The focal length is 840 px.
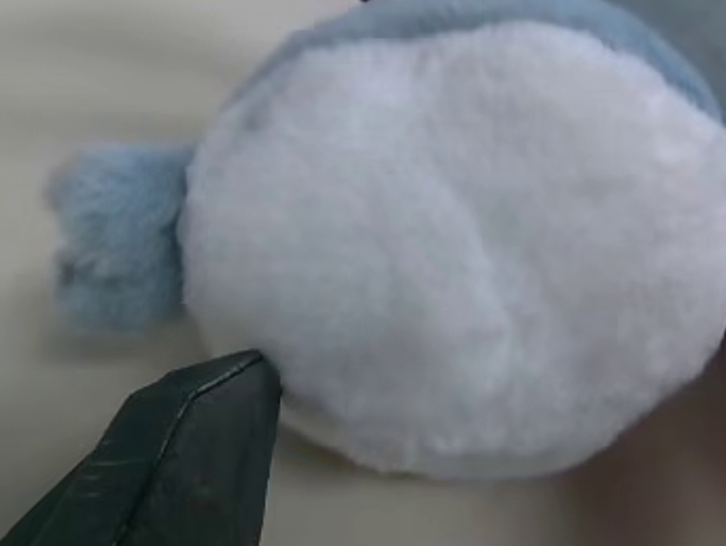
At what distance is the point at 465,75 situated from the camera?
9.5 cm

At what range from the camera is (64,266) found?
4.79 inches

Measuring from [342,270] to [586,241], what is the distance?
0.028m

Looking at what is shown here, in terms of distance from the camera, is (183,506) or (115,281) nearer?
(183,506)

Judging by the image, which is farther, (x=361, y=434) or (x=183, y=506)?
(x=361, y=434)

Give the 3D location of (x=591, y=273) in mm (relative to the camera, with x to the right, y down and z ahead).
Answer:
(26, 0, 93)

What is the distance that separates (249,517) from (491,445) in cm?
2.9

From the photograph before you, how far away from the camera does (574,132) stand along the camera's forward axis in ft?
0.298

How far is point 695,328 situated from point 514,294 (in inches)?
0.88

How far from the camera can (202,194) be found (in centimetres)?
10.7

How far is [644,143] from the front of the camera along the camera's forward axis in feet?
0.296

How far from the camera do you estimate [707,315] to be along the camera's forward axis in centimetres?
9.6

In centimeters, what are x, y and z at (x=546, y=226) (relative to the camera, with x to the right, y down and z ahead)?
(2.1, -0.5, 9.3)

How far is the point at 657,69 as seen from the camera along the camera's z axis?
0.094 metres

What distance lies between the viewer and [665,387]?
99 millimetres

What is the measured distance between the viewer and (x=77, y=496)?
0.070 metres

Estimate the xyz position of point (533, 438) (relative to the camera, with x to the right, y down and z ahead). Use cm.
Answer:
(2.1, 2.0, 10.0)

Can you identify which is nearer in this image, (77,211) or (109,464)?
(109,464)
